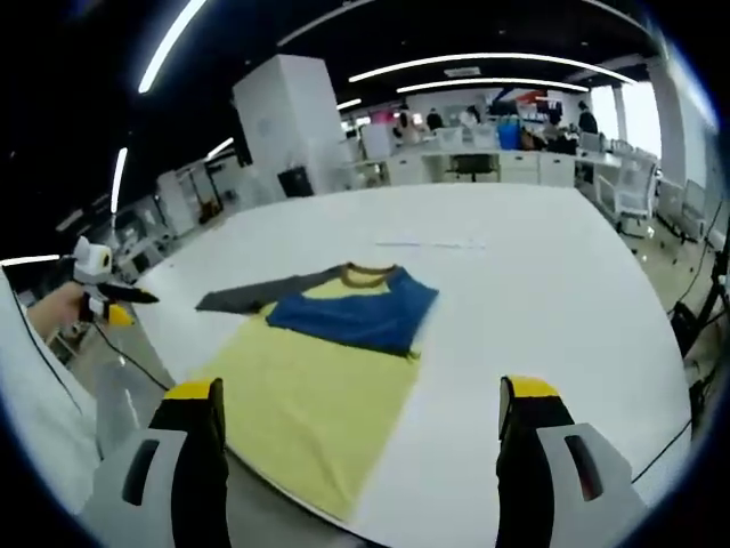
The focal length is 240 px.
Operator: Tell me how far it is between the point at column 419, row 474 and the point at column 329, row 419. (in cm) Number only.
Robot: 13.3
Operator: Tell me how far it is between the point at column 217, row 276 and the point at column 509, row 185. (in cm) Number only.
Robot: 123.1
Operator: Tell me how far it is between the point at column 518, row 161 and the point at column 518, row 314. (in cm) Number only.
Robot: 215.1
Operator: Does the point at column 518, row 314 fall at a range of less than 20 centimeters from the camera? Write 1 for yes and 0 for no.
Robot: 0
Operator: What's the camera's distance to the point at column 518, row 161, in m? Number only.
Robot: 1.713
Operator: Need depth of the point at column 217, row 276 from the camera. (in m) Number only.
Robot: 0.771
